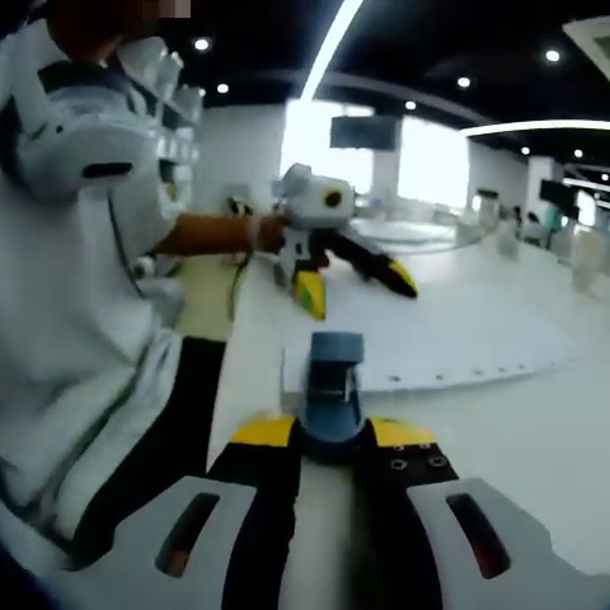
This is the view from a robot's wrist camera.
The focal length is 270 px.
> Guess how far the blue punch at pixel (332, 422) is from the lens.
4.1 inches
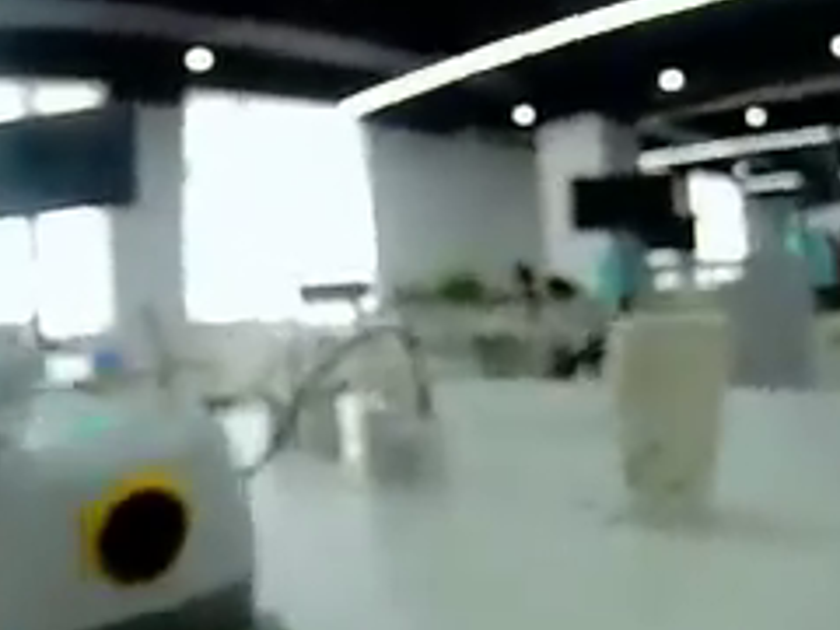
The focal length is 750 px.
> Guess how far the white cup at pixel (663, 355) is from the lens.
16.6 inches
